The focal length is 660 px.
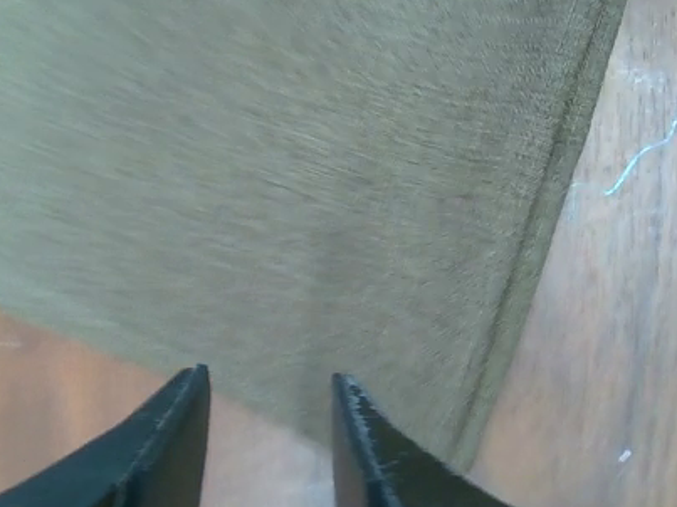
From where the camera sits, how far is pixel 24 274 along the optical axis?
252 mm

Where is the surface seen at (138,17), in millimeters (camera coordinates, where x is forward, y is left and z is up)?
(247, 76, 89)

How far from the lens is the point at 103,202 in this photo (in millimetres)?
247

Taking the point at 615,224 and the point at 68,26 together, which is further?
the point at 68,26

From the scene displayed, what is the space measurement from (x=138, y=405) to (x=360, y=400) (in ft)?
0.483

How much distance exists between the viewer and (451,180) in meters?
0.225

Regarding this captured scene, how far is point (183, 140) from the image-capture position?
0.793ft

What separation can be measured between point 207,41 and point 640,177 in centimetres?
15.7

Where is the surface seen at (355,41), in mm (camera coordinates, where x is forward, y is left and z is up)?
(232, -5, 74)

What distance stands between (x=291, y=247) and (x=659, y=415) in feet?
0.436

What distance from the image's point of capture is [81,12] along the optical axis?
9.87 inches

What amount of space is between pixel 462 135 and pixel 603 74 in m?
0.048

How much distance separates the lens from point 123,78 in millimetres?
247

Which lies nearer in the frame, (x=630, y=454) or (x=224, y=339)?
(x=630, y=454)

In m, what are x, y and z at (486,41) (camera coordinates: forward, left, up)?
(0.224, -0.049, 0.071)

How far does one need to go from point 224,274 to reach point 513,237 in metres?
0.102

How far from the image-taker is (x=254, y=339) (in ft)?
0.771

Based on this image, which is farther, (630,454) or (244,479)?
(244,479)

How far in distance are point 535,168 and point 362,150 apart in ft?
0.191

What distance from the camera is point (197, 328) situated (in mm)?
239

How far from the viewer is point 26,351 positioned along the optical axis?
0.251 m
